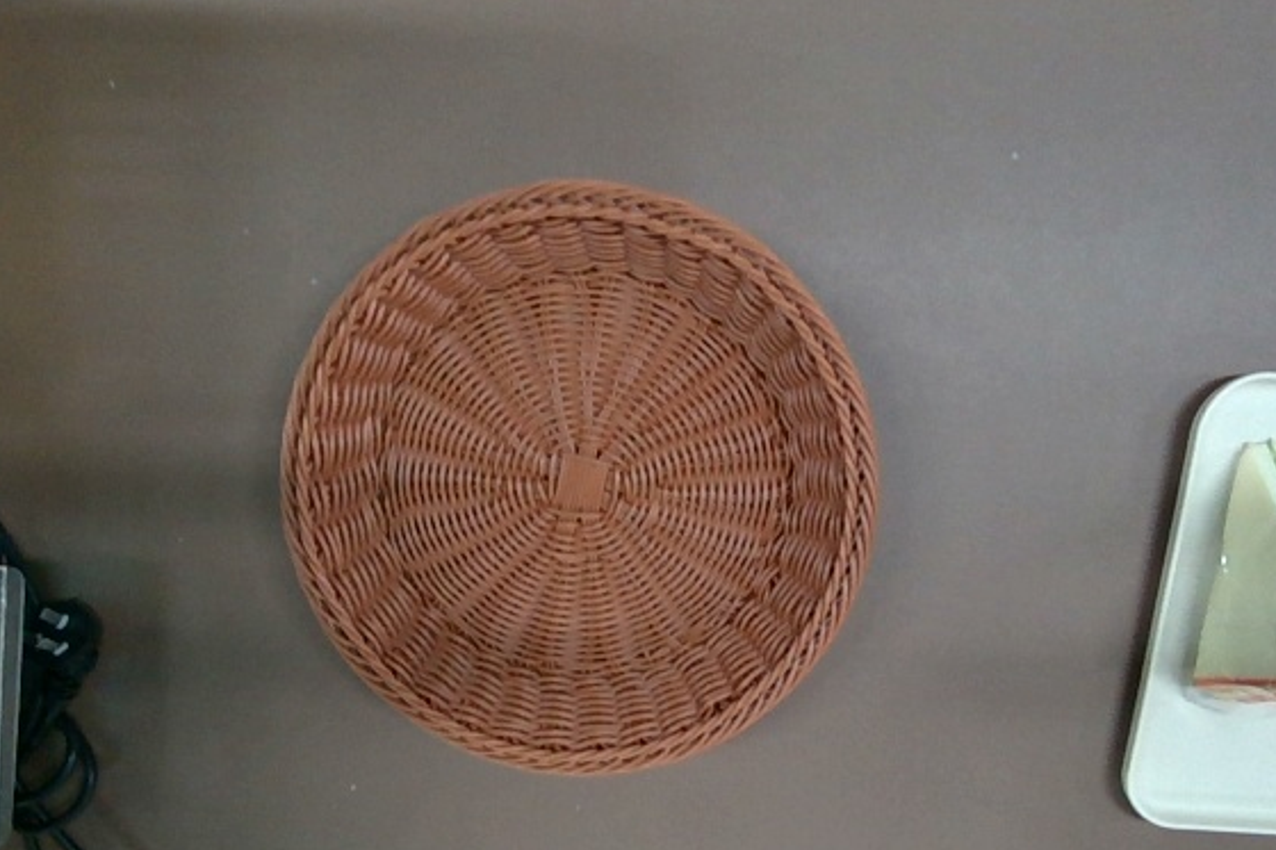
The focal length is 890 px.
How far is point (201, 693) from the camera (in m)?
0.508
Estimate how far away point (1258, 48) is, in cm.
44.3
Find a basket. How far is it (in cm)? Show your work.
Position in the image: (577, 445)
Edge pixels: (283, 478), (876, 478)
Apparent size = 876 - 283 = 593 px
Real size ≈ 29.1 cm
Distance = focal length * real size / apparent size = 890 * 29.1 / 593 = 43.7 cm
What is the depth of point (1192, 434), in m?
0.479
